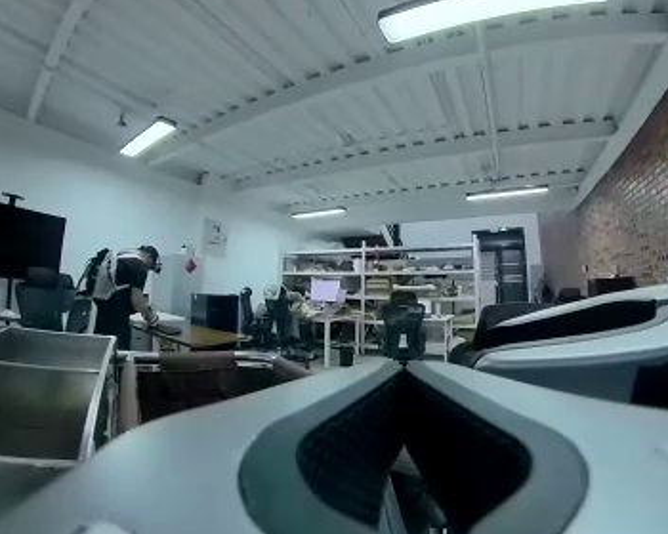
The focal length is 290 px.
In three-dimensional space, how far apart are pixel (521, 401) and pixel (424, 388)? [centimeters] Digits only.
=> 3.3
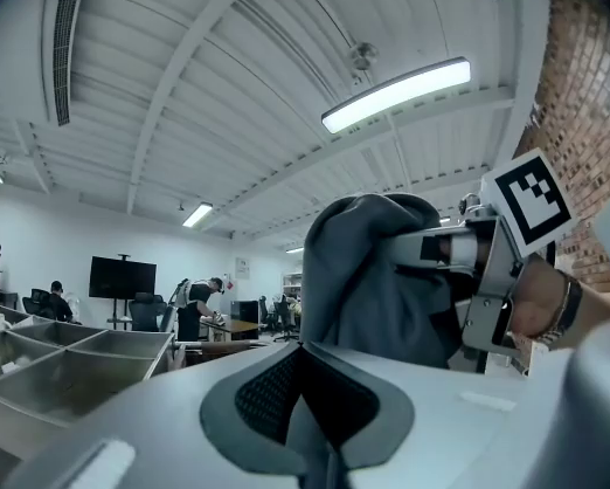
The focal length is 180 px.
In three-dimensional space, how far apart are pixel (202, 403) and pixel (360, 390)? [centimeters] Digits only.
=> 5.9
